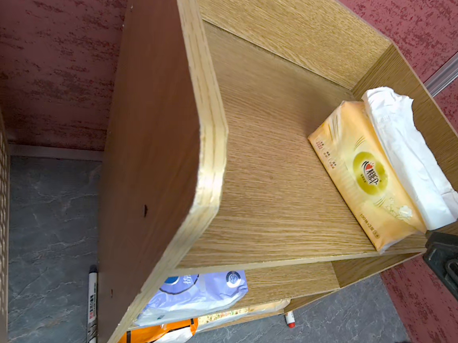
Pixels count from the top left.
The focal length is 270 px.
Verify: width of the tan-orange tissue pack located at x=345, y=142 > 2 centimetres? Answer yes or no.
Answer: Yes.
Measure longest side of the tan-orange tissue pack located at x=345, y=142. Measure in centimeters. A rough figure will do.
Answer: Approximately 13 centimetres.
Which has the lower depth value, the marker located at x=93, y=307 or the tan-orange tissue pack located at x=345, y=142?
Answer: The tan-orange tissue pack.
